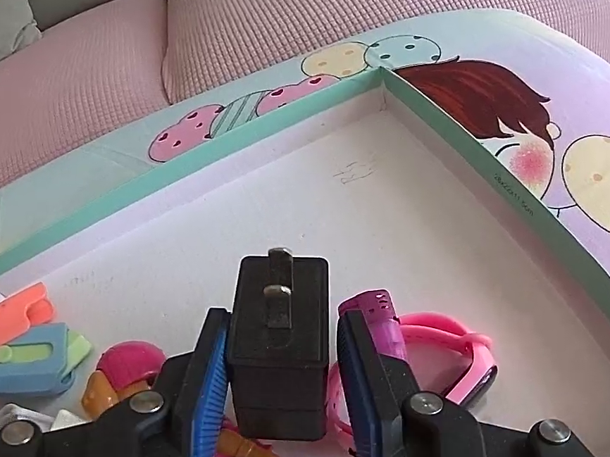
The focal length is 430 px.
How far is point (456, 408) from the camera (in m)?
0.075
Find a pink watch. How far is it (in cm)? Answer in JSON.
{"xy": [451, 341], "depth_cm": 14.6}
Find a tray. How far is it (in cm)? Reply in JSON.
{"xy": [460, 286], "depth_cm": 17.4}
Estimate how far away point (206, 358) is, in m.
0.096
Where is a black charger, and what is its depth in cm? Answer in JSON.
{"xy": [281, 348], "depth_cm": 10.9}
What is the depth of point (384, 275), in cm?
18.9
